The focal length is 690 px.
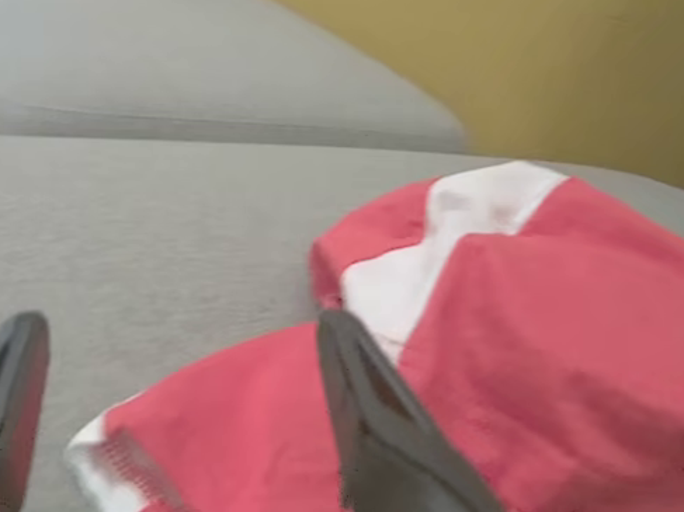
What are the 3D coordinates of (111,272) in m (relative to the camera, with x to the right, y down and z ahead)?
(-0.089, 0.006, 0.258)

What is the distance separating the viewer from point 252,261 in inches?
11.73

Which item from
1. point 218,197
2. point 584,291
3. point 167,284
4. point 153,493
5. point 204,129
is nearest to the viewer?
point 153,493

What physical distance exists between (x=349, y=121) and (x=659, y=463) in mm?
559

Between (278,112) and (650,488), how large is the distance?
1.690 ft

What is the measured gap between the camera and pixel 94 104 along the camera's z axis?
0.56 m

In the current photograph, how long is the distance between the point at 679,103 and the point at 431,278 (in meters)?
0.71

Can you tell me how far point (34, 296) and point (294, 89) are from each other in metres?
0.51

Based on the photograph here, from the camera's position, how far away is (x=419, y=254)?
0.24 m

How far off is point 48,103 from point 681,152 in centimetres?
70.5

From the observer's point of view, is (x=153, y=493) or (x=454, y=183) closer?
(x=153, y=493)

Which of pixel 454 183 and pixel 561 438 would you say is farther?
pixel 454 183

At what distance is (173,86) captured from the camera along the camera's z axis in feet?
2.03

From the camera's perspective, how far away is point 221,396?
0.19 metres

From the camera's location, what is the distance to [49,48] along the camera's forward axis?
60.7 cm

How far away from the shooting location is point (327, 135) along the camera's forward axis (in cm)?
69.1

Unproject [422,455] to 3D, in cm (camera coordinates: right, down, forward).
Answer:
(0.9, 2.2, 8.0)

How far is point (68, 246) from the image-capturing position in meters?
0.27

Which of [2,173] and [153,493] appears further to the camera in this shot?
[2,173]

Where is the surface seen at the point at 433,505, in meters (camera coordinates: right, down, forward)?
(0.009, 0.026, 0.075)

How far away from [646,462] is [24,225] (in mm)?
230

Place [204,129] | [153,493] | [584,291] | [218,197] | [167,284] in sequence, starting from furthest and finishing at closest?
1. [204,129]
2. [218,197]
3. [167,284]
4. [584,291]
5. [153,493]

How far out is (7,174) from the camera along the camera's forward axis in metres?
0.31
